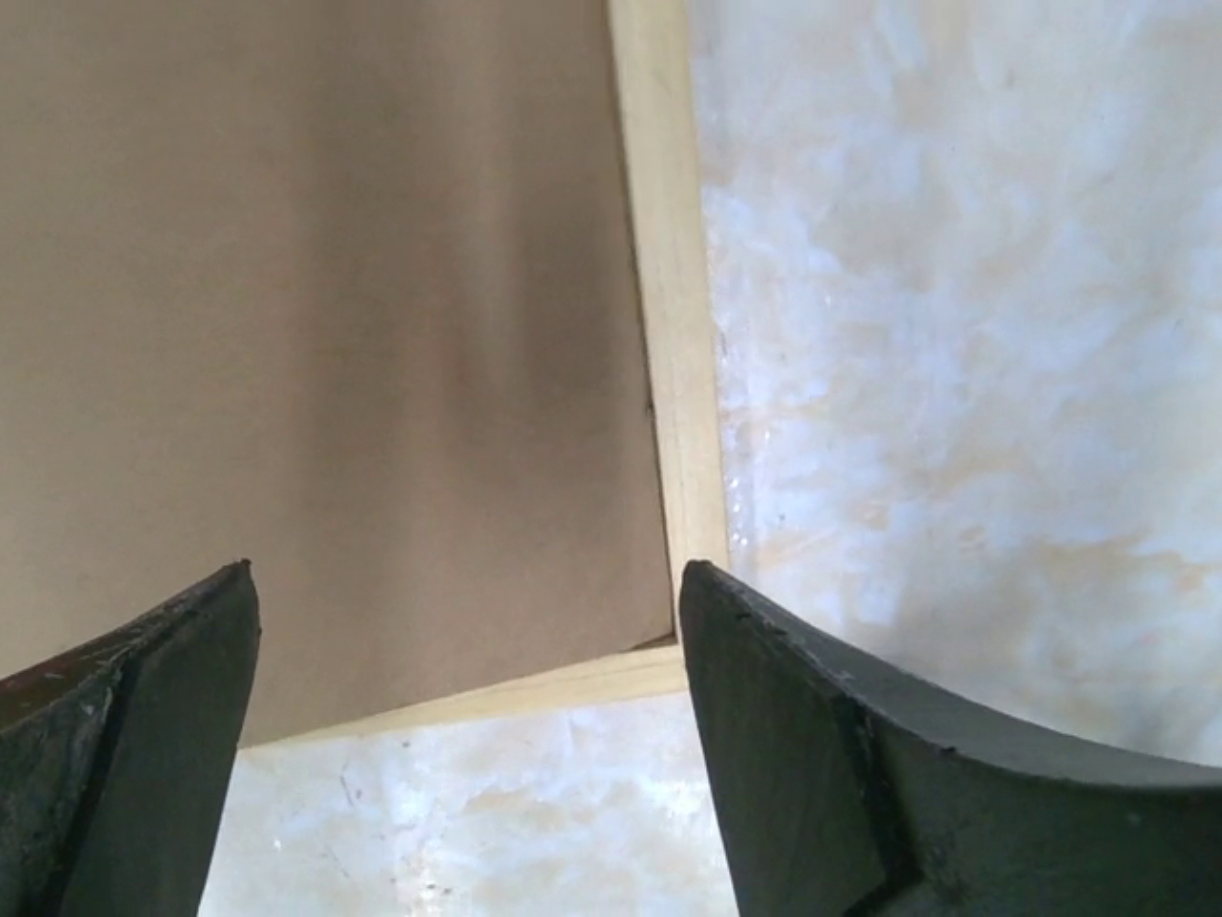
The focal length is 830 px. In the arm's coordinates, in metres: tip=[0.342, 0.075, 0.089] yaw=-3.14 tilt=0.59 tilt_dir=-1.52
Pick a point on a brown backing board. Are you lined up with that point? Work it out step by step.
Brown backing board: at (159, 300)
Spot straight below the gripper: (480, 462)
Error right in the picture: about -0.082 m
Error up in the picture: about 0.041 m
Picture right, in the arm's axes = (cos(yaw), sin(yaw)) = (cos(-3.14), sin(-3.14)) = (-1.000, -0.002)
Picture up, in the arm's axes = (-sin(yaw), cos(yaw)) = (0.002, -1.000)
Move = error right * picture right + error up * picture up = -0.082 * (-1.000, -0.002) + 0.041 * (0.002, -1.000) = (0.082, -0.041) m
Goal = tip + move = (0.342, 0.075) + (0.082, -0.041) = (0.424, 0.034) m
Distance to move = sqrt(0.082^2 + (-0.041)^2) = 0.092 m
Lined up (within 0.02 m)? 0.092 >= 0.02, so no
